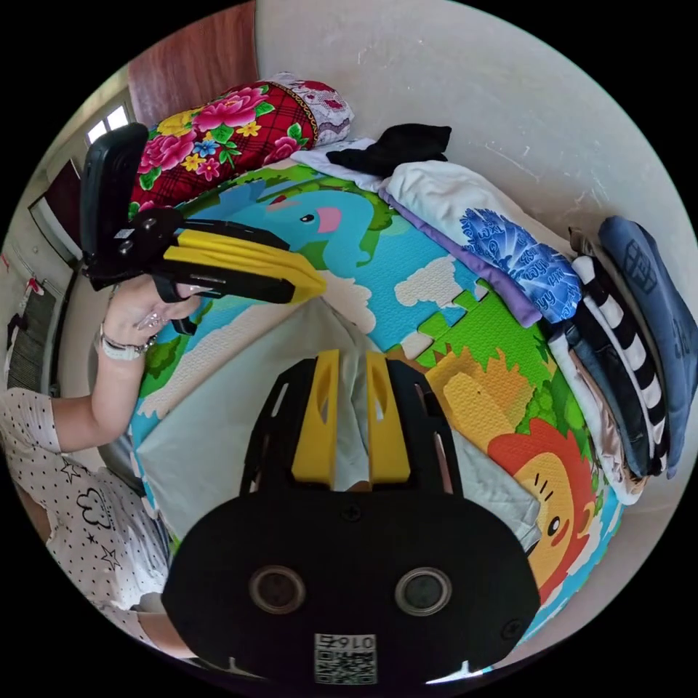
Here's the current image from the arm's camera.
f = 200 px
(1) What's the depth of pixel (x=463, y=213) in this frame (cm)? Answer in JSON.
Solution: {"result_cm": 28.5}
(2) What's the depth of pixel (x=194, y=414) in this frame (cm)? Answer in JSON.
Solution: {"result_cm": 23.7}
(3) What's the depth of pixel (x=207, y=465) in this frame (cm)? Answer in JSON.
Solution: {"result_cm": 21.2}
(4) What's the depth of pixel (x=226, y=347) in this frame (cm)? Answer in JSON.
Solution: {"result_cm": 28.9}
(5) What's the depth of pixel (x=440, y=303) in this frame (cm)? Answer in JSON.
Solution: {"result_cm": 33.0}
